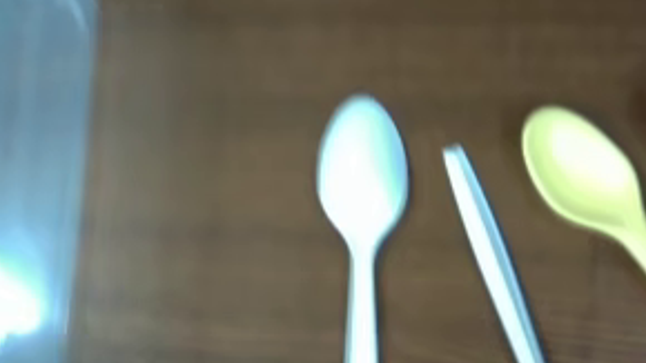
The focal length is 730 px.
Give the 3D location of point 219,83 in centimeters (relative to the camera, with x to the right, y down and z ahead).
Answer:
(-5.0, -4.7, 34.2)

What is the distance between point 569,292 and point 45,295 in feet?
0.756

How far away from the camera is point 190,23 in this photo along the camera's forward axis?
35.0 cm

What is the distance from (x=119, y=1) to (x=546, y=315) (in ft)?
0.802

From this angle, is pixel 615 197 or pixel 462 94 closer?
pixel 615 197

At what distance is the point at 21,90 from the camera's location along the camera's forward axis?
35.4 centimetres

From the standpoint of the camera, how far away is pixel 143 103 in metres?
0.345

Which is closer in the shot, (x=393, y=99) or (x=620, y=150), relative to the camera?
(x=620, y=150)

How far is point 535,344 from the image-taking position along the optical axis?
0.989 feet

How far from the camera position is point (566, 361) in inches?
11.84

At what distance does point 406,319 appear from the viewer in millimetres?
311

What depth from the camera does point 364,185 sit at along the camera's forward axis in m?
0.323

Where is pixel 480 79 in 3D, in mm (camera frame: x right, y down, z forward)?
(65, -44, 327)

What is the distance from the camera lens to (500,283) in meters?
0.308

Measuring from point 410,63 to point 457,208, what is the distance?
0.067m

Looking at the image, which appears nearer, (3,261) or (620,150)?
(620,150)

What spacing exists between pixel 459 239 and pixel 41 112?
0.210 meters

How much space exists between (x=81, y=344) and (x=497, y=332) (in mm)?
184

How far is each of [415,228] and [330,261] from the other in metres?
0.038

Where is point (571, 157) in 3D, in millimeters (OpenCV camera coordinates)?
(95, -9, 306)

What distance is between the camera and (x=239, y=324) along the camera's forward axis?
319mm
